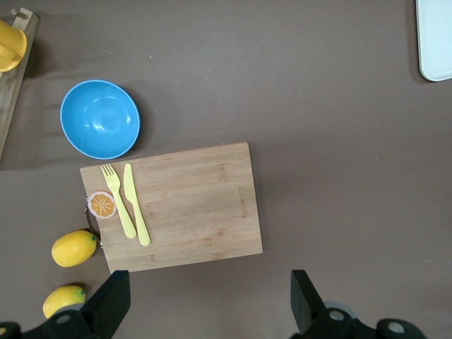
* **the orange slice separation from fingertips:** 445 mm
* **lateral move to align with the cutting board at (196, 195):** 53 mm to the left
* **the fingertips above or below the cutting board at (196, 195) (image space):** below
